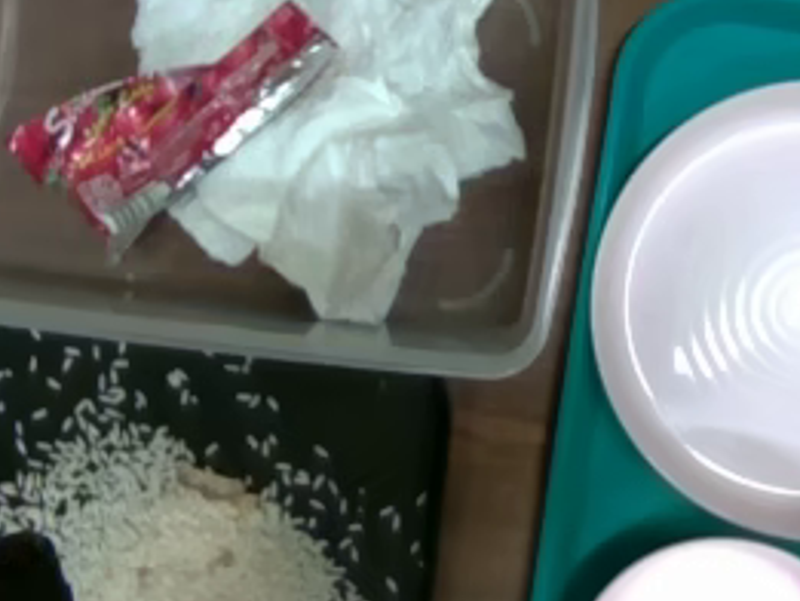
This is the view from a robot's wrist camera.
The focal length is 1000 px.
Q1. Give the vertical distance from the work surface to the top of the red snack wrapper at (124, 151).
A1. 5.1 cm.

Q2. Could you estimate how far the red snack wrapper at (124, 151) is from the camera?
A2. 40.5 cm.

